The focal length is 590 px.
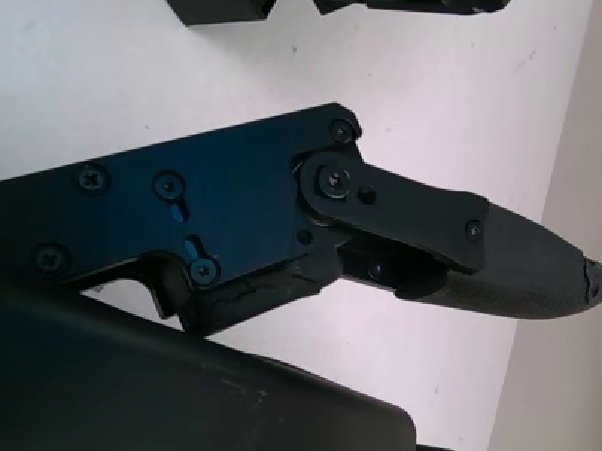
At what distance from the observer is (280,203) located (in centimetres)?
8.7

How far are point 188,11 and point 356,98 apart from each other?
13.6cm

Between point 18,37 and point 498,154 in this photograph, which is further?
point 498,154

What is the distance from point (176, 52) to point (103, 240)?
17.1 cm

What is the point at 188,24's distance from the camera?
23.3 cm

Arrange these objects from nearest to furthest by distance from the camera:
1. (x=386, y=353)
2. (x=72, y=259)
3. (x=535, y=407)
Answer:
1. (x=72, y=259)
2. (x=386, y=353)
3. (x=535, y=407)

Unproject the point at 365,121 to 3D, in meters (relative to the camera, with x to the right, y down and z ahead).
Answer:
(0.039, -0.062, 0.351)

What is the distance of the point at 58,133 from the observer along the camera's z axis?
197mm

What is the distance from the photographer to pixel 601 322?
2.768ft

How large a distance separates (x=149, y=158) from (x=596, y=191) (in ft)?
3.36

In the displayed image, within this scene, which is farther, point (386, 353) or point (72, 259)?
point (386, 353)

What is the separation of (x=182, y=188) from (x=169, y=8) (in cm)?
16.7

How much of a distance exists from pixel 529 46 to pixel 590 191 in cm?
42.7

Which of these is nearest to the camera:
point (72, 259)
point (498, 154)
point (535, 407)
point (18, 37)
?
point (72, 259)

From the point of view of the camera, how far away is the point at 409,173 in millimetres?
408

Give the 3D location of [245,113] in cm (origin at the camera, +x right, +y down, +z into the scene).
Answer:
(-2.4, -4.8, 26.5)

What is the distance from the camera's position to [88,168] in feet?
0.26

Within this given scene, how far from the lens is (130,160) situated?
8.1 cm

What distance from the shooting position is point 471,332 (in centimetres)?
58.2

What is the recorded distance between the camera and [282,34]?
28.1 centimetres

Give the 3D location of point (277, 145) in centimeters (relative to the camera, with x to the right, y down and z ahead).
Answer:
(-0.3, -1.2, 8.9)

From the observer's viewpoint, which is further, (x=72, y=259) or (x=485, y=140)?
(x=485, y=140)

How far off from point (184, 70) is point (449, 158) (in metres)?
0.29
